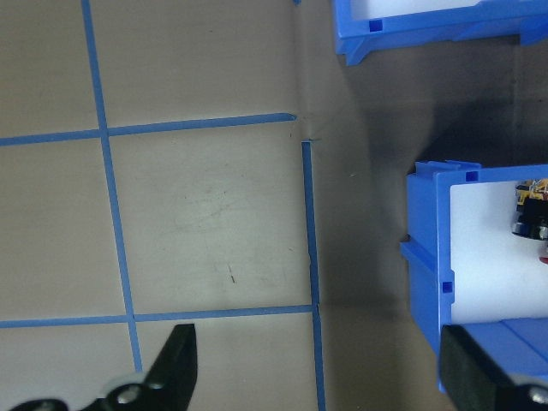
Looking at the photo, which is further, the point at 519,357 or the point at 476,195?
the point at 476,195

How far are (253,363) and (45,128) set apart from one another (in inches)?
15.42

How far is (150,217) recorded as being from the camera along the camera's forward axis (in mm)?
490

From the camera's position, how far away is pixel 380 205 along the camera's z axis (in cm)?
47.2

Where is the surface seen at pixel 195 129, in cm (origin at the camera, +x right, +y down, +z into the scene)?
(-9.7, -9.0, 46.8)

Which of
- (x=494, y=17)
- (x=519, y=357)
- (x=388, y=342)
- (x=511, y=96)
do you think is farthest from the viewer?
(x=388, y=342)

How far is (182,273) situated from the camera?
501 mm

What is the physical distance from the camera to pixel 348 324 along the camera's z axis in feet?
1.64

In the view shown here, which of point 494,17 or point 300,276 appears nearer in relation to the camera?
point 494,17

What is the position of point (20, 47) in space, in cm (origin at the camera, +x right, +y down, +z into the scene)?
(-30.2, -18.6, 46.2)

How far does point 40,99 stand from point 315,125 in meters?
0.33

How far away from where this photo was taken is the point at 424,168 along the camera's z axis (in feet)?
1.41

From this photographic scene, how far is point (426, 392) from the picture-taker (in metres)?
0.51

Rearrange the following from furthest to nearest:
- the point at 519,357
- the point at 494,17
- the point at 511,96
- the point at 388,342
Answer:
the point at 388,342 → the point at 511,96 → the point at 519,357 → the point at 494,17

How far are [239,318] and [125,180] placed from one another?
0.22 metres

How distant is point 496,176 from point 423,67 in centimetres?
17.6

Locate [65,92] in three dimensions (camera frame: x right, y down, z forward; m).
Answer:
(-0.251, -0.135, 0.468)

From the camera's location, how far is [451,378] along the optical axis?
0.424 ft

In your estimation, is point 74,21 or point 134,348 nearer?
point 74,21

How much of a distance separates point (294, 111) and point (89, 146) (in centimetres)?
25.1

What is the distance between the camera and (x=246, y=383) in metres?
0.52

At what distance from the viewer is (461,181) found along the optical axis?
0.33 metres

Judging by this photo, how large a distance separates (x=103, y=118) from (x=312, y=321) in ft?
1.17
